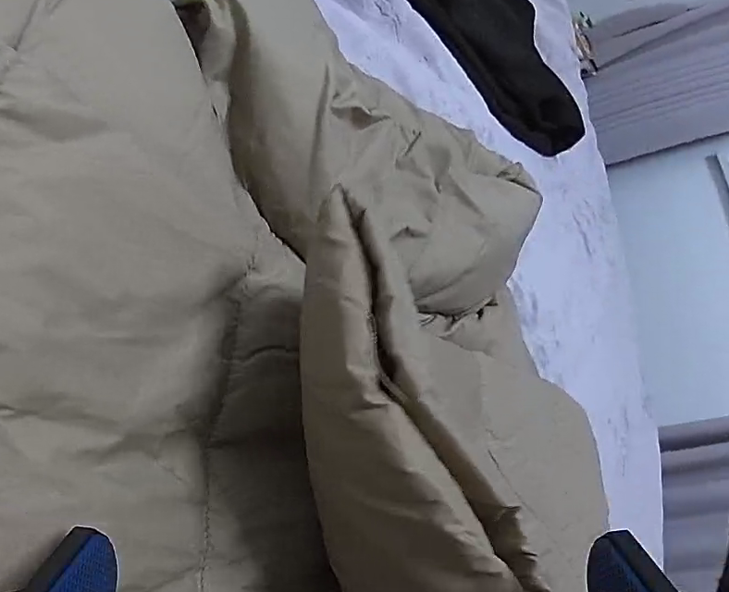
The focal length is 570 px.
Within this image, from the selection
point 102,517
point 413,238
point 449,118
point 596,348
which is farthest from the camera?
point 596,348

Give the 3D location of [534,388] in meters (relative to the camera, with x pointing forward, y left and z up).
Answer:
(0.333, -0.103, -0.054)

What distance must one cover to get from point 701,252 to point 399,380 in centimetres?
161.2

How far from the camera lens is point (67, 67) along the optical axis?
0.460ft

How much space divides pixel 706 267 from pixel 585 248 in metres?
0.925

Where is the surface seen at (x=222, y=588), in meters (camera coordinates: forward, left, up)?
(0.142, 0.040, -0.082)

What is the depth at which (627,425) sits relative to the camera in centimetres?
71.4

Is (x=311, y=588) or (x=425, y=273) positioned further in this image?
(x=425, y=273)

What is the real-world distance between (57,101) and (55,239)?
39 mm

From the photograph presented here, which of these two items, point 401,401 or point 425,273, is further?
point 425,273

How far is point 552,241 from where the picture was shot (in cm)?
62.2

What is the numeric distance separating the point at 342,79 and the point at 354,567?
0.180 meters

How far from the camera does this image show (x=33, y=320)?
0.116 meters

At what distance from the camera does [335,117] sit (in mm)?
217

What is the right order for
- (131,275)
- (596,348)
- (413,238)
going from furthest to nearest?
(596,348)
(413,238)
(131,275)

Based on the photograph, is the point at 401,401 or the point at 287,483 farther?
the point at 287,483

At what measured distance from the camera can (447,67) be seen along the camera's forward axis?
49.6cm

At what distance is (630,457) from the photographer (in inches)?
27.26

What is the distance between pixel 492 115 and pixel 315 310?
514 millimetres

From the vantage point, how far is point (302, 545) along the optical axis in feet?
0.562

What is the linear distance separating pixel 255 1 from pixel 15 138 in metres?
0.119

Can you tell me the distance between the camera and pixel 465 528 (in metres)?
0.122

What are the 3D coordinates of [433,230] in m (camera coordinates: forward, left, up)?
(0.275, -0.033, 0.032)
